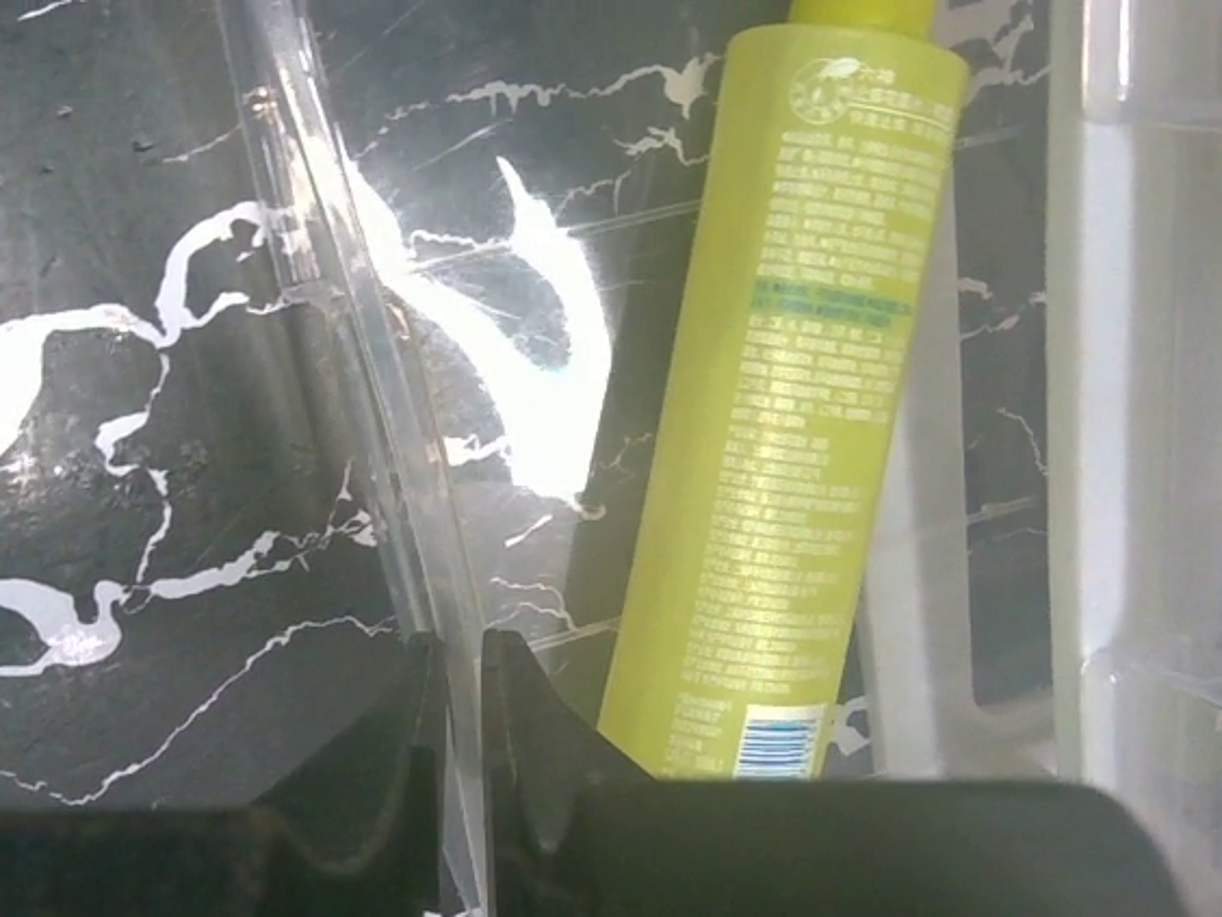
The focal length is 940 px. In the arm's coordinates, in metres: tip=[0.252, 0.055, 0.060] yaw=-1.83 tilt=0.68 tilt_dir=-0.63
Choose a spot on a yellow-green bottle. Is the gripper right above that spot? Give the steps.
Yellow-green bottle: pixel (839, 81)
Going straight down, the gripper lands at: (403, 569)
Gap right in the image: about 0.068 m
Gap up in the image: about 0.088 m
Image right, in the arm's axes = (cos(yaw), sin(yaw)) = (cos(-1.83), sin(-1.83)) = (-0.256, -0.967)
Image up, in the arm's axes = (-sin(yaw), cos(yaw)) = (0.967, -0.256)
Move = gap right * image right + gap up * image up = 0.068 * (-0.256, -0.967) + 0.088 * (0.967, -0.256) = (0.068, -0.088) m
New position = tip + move = (0.252, 0.055) + (0.068, -0.088) = (0.320, -0.033) m
Distance to move = sqrt(0.068^2 + (-0.088)^2) = 0.111 m
Lined up (within 0.02 m)? 0.111 >= 0.02, so no
